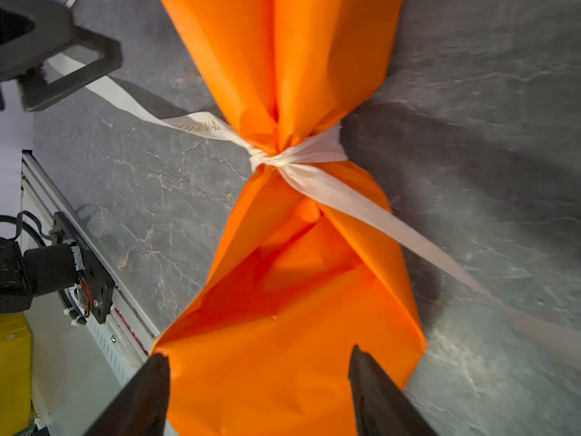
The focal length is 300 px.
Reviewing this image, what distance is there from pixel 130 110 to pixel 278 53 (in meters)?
0.266

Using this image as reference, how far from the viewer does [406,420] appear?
0.073m

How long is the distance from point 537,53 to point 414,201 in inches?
2.98

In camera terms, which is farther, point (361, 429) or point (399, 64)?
point (399, 64)

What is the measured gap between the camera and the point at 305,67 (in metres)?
0.118

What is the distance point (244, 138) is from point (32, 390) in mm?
898

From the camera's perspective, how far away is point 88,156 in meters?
0.391

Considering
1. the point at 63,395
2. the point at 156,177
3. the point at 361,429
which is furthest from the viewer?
the point at 63,395

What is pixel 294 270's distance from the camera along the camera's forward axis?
0.165 meters

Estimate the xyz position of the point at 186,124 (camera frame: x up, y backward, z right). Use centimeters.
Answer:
(7.9, -26.1, -9.4)

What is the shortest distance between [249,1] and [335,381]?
16.1cm

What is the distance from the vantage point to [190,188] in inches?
10.71

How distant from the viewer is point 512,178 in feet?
0.476

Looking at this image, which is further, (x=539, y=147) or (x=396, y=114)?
(x=396, y=114)

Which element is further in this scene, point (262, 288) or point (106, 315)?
point (106, 315)

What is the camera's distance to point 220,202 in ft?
0.826

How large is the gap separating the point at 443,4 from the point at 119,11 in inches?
12.89

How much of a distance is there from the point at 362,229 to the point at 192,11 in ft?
0.363

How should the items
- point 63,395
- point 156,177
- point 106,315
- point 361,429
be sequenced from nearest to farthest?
point 361,429 → point 156,177 → point 106,315 → point 63,395

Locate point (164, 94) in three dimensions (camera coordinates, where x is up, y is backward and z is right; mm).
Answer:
(113, -277, -122)

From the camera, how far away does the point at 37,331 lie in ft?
2.033

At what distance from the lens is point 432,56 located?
0.154 meters

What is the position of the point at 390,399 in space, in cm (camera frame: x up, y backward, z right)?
(-4.0, -7.9, 2.3)
